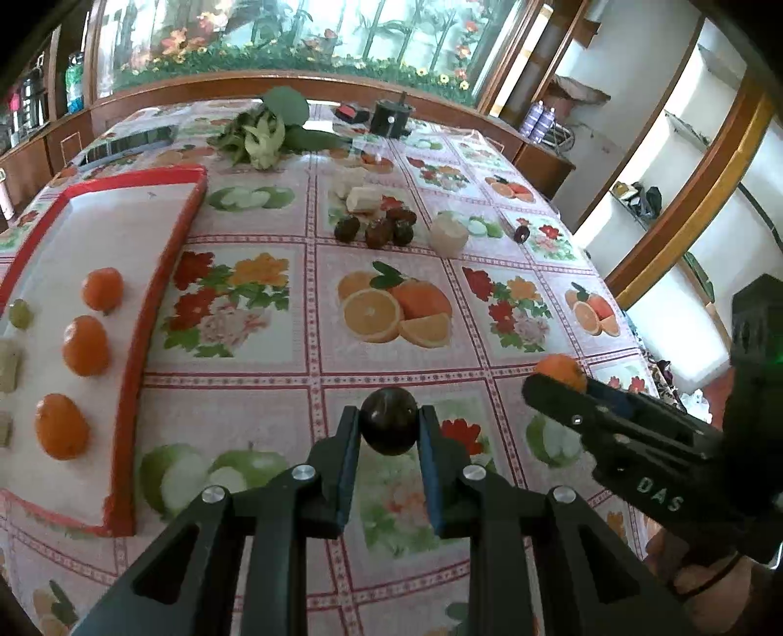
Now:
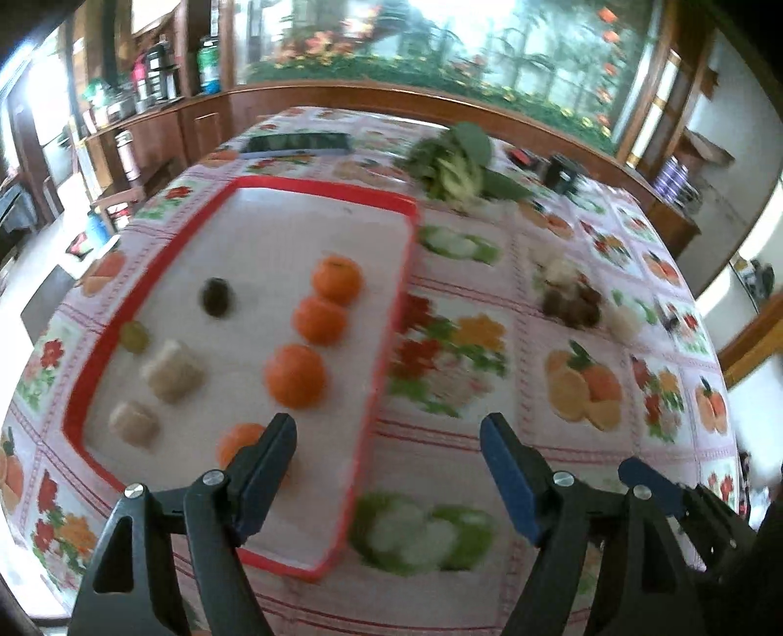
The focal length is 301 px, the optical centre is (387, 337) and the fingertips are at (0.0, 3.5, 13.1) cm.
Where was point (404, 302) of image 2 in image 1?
[186, 260]
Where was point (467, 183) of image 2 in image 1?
[263, 140]
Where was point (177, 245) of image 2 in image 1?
[19, 264]
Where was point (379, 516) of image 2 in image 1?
[167, 470]
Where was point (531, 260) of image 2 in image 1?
[332, 195]
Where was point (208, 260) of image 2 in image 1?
[42, 269]
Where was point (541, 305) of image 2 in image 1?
[335, 233]
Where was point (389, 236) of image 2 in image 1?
[174, 205]
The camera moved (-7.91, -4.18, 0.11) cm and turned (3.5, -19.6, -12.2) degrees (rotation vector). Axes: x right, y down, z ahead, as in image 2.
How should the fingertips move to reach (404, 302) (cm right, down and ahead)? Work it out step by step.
Match in image 1: (186, 260)
Lens distortion: too large to triangulate
Depth ≈ 22.6 cm
Right of the camera = (x - centre x) * depth / focal length = (404 - 387) * 22.6 / 301 = 1.3 cm
Down from the camera = (y - centre y) * depth / focal length = (302 - 337) * 22.6 / 301 = -2.6 cm
Offset = (right, down, depth) - fingertips = (1.3, -2.6, 22.6) - (0.0, 3.5, 13.1) = (1.3, -6.1, 9.5) cm
If I closed now, would that point be between the fingertips? no
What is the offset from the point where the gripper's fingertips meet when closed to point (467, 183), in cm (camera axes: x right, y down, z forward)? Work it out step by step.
Match in image 1: (263, 140)
Lens distortion: too large to triangulate
Depth ≈ 28.7 cm
Right of the camera ≈ 8.6 cm
Down from the camera ≈ -16.6 cm
Offset = (right, down, depth) - fingertips = (8.6, -16.6, 28.7) - (0.0, 3.5, 13.1) = (8.6, -20.1, 15.6) cm
If I closed now, would that point be between the fingertips? no
